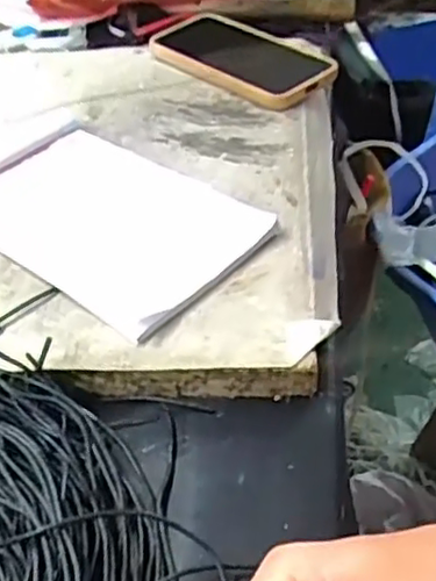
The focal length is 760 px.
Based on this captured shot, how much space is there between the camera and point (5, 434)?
1.224ft

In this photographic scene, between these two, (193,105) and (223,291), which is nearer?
(223,291)

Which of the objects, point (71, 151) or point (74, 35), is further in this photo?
point (74, 35)

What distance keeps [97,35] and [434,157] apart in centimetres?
36.6

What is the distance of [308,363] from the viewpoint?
1.354ft

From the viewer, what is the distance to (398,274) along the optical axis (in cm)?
63.6

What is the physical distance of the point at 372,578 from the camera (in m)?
0.237

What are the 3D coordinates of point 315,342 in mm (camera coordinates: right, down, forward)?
(55, 30, 425)

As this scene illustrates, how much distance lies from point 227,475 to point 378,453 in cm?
86.4

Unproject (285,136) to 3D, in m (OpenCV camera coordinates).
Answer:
(0.050, -0.114, 0.578)

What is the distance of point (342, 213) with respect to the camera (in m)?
0.651

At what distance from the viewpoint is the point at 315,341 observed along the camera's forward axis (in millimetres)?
425

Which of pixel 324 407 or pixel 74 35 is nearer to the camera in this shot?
pixel 324 407

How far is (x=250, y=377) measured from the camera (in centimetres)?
41.6

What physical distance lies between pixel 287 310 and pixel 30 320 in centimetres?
15.4

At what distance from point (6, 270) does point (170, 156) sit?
0.160m

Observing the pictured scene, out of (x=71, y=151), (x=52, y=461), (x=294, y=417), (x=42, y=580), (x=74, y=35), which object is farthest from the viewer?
(x=74, y=35)

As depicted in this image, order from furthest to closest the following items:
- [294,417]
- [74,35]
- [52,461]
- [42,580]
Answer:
[74,35]
[294,417]
[52,461]
[42,580]

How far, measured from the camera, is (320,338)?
1.400 feet

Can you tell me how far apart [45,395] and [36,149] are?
0.237m

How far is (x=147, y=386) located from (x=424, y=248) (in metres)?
0.329

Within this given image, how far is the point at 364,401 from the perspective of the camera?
1274mm

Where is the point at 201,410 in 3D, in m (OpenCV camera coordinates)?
(-0.009, 0.068, 0.420)
